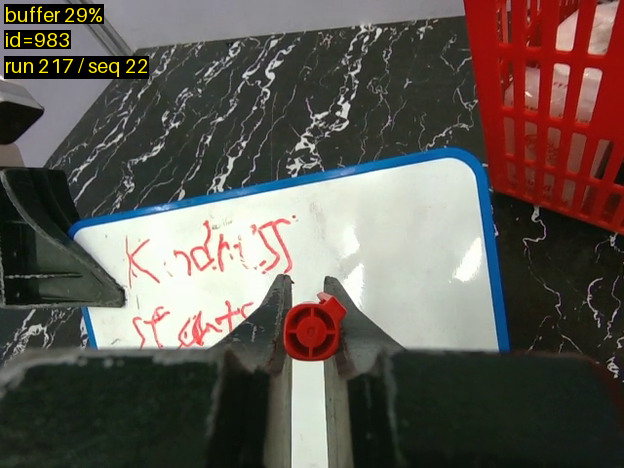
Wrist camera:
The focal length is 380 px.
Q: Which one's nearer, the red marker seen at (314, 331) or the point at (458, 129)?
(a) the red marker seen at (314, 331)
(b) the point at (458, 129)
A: (a) the red marker seen at (314, 331)
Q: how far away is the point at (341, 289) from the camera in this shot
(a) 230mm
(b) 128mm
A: (b) 128mm
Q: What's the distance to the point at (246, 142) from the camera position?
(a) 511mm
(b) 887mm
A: (a) 511mm
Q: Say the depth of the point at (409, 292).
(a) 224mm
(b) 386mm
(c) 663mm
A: (a) 224mm
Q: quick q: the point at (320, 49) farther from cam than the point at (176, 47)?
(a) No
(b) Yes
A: (a) No
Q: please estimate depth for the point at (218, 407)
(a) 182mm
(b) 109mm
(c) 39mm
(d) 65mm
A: (c) 39mm
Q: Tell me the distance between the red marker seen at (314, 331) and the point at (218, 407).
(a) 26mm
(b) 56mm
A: (b) 56mm
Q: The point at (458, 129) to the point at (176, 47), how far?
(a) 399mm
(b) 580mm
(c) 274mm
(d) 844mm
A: (b) 580mm
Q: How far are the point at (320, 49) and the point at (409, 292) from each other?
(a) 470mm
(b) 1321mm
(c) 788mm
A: (a) 470mm
